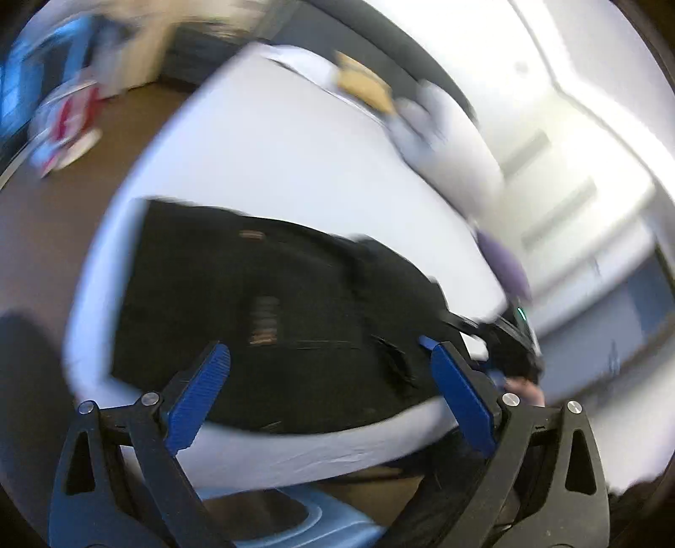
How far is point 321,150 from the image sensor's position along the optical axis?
0.69m

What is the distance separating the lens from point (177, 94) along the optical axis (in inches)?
50.07

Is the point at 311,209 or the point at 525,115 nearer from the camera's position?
the point at 311,209

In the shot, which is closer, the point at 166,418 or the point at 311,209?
the point at 166,418

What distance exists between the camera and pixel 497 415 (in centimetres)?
6.7

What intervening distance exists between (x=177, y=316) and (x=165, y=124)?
4.991 ft

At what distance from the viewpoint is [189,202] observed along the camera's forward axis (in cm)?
31.4

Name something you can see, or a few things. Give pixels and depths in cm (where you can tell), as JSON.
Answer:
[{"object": "light blue bin", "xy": [295, 519]}, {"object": "white bed", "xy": [274, 148], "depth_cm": 53.7}]

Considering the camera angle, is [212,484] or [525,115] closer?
[212,484]

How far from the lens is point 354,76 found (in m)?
1.30

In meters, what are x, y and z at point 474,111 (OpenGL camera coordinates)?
(1.341, 1.568, -1.832)

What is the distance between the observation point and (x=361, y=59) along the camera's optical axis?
4.606 feet

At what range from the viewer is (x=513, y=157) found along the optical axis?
2160 millimetres

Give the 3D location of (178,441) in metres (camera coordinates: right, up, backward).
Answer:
(-0.053, -0.057, -0.066)

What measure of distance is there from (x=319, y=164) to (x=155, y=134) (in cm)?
111.3

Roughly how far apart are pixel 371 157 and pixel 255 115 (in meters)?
0.54

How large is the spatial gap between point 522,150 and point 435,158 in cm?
206.7

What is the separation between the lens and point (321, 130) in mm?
804
